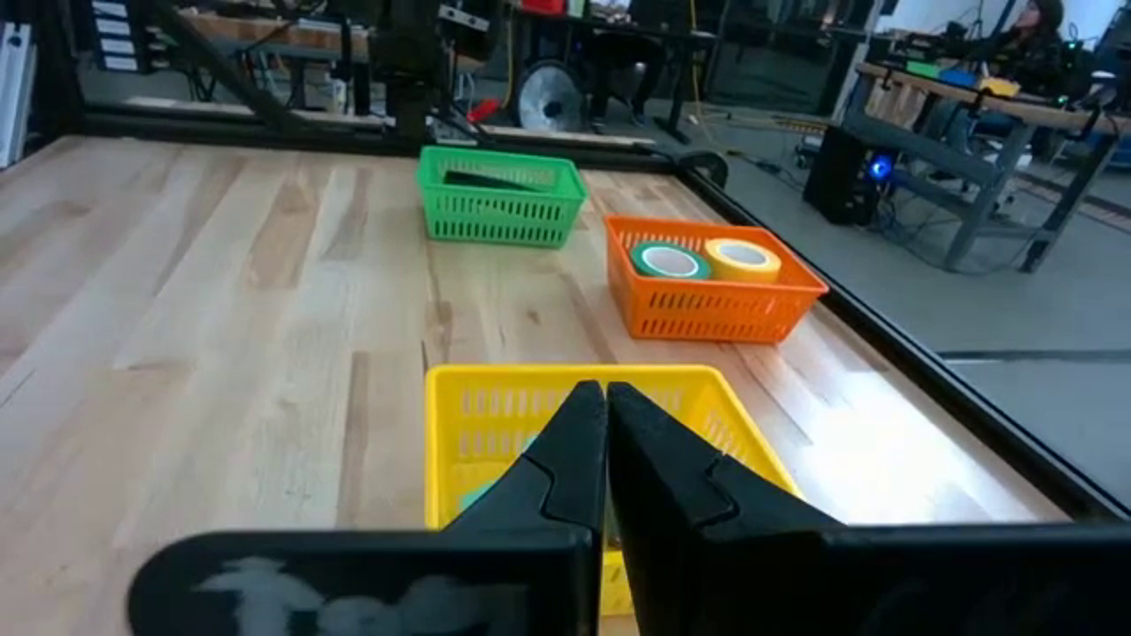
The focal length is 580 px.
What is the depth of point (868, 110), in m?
3.682
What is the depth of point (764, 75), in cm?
493.0
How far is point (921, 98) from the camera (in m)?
3.486
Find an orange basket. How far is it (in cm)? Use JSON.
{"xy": [674, 310], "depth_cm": 41.2}
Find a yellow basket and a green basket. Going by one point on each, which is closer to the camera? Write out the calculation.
Yellow basket: at (492, 400), depth ≈ 28.7 cm
Green basket: at (485, 214), depth ≈ 50.9 cm
Comparison: 28.7 < 50.9
Closer to the camera: yellow basket
